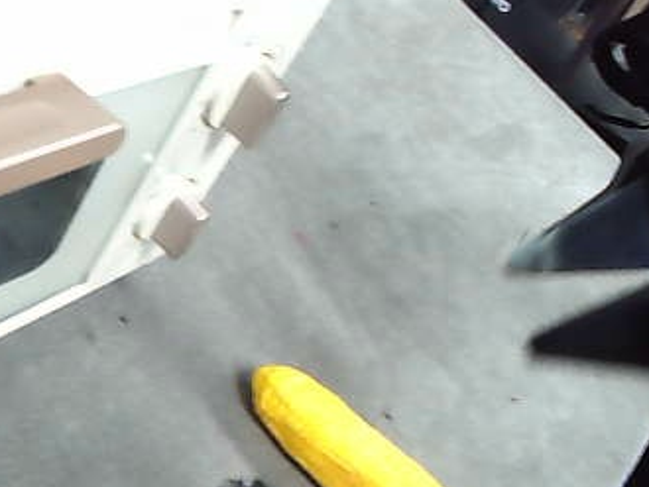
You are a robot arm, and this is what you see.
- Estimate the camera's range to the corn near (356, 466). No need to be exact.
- Approx. 0.43 meters.
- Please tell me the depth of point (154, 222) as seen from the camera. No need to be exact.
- Approx. 0.41 meters.
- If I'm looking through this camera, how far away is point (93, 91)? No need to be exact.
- Approx. 0.28 meters.
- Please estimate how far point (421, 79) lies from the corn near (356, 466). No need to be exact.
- Approx. 0.45 meters.
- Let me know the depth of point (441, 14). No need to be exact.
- Approx. 0.91 meters.
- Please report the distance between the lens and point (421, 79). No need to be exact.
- Approx. 0.81 meters.
